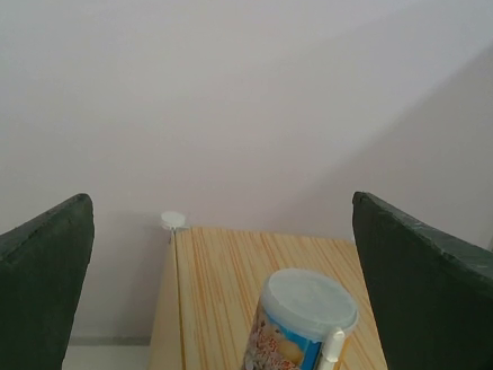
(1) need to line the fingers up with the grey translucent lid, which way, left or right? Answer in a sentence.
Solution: Relative to the gripper, the grey translucent lid is on the right.
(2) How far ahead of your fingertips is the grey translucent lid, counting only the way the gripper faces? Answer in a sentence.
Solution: The forward distance from the fingertips along the approach axis to the grey translucent lid is 24 mm.
